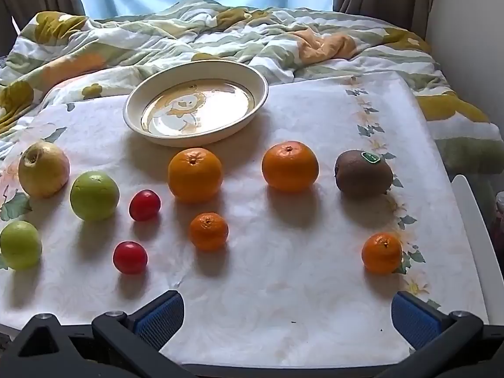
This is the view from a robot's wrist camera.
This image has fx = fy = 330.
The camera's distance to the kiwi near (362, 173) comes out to 31.4 cm.
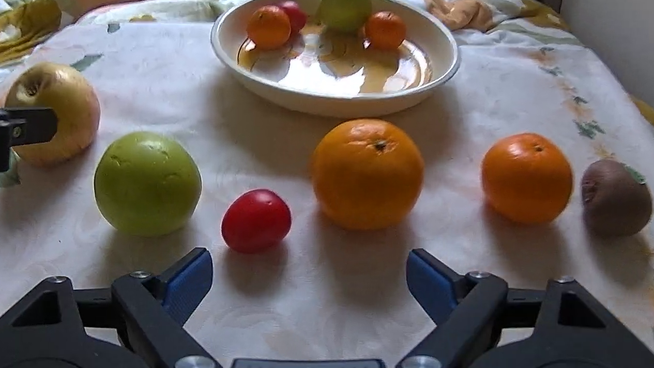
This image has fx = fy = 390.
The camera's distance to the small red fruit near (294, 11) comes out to 32.0 cm.
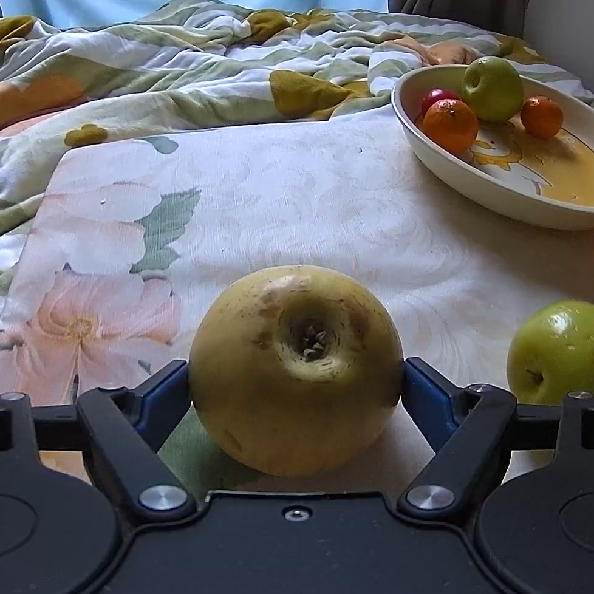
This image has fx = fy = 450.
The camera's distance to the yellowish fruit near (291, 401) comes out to 11.2 cm.
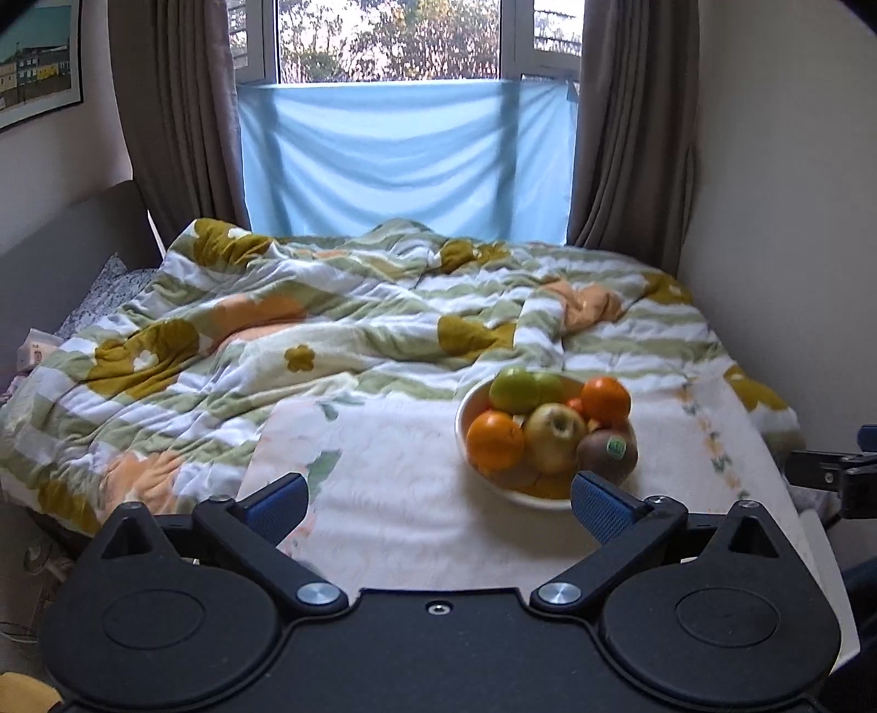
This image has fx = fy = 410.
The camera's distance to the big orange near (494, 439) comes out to 36.1 cm.
